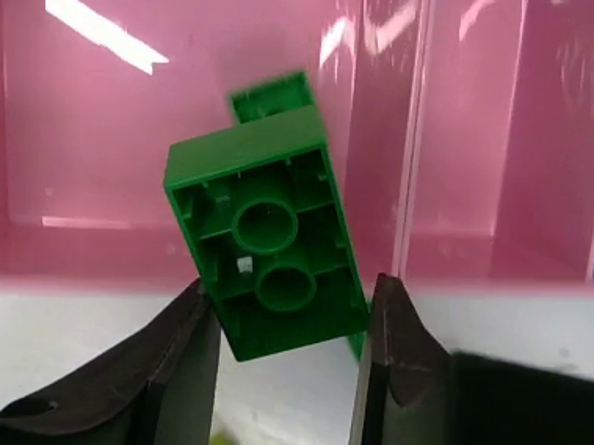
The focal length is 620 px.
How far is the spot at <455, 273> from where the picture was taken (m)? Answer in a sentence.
Looking through the camera, the spot at <455, 273> is about 0.226 meters away.
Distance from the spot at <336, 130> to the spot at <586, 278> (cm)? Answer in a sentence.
The Euclidean distance from the spot at <586, 278> to the spot at <336, 130> measures 11.4 centimeters.
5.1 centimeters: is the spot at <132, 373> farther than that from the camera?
Yes
